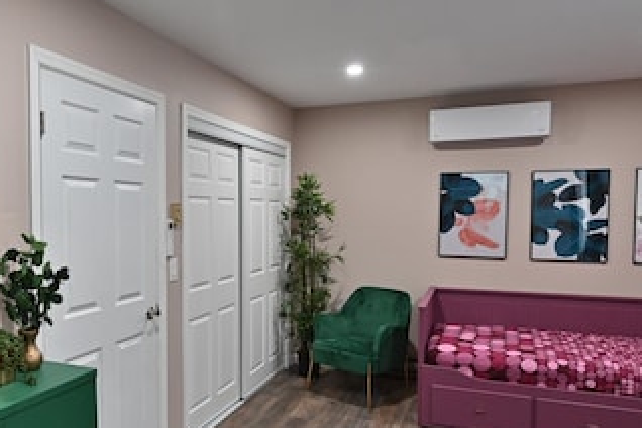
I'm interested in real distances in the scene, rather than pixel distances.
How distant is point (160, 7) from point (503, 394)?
10.3 feet

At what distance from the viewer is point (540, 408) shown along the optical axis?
3.60 meters

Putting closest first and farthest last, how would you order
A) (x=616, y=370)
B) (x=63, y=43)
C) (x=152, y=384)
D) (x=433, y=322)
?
(x=63, y=43)
(x=152, y=384)
(x=616, y=370)
(x=433, y=322)

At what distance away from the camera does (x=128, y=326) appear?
2.58 meters

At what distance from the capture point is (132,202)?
2.61 metres

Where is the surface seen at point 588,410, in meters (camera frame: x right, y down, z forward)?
(1.60, 1.23, 3.54)

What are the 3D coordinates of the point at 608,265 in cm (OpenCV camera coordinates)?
(216, 42, 453)

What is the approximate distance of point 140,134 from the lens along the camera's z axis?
2.67 meters

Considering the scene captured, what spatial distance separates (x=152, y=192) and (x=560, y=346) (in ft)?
9.94

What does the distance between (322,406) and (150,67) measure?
2.78 m

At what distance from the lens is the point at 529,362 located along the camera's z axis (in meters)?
3.70

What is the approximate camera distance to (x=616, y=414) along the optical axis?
11.5 feet

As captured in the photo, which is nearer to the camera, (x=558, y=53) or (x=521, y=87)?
(x=558, y=53)

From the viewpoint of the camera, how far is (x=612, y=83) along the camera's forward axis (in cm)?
457

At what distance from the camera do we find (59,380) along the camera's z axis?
1.64 metres

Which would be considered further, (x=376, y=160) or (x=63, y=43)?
(x=376, y=160)

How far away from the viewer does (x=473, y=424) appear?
370 cm

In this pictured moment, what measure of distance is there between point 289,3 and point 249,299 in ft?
7.79

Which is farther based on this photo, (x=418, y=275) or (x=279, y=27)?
(x=418, y=275)

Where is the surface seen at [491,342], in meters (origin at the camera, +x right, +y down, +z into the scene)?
(1.19, 0.94, 4.07)

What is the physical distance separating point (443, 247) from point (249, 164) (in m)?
1.85

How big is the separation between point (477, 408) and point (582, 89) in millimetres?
2638

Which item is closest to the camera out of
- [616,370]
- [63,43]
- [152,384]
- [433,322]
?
[63,43]
